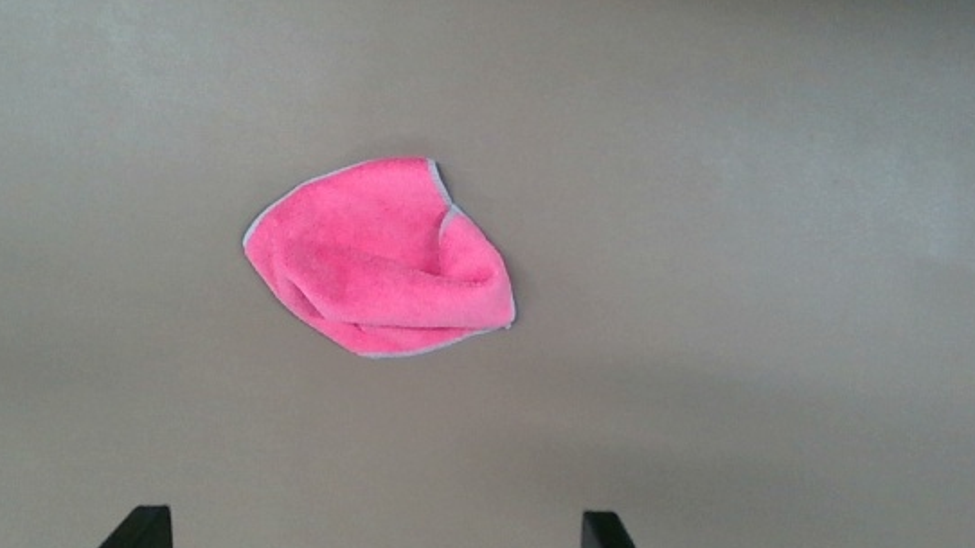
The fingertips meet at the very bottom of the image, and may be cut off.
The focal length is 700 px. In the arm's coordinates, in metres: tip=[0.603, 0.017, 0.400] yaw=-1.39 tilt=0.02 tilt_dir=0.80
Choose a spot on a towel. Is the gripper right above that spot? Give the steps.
Towel: pixel (366, 250)
Going straight down, the gripper lands at: (416, 298)
Error right in the image: about -0.039 m
Error up in the image: about 0.038 m
Image right, in the arm's axes = (cos(yaw), sin(yaw)) = (cos(-1.39), sin(-1.39)) = (0.180, -0.984)
Image up, in the arm's axes = (-sin(yaw), cos(yaw)) = (0.984, 0.180)
Move = error right * image right + error up * image up = -0.039 * (0.180, -0.984) + 0.038 * (0.984, 0.180) = (0.030, 0.045) m
Target = tip + move = (0.603, 0.017) + (0.030, 0.045) = (0.633, 0.062) m
Length of the move = sqrt(0.030^2 + 0.045^2) = 0.054 m
Lined up (within 0.02 m)? 0.054 >= 0.02, so no
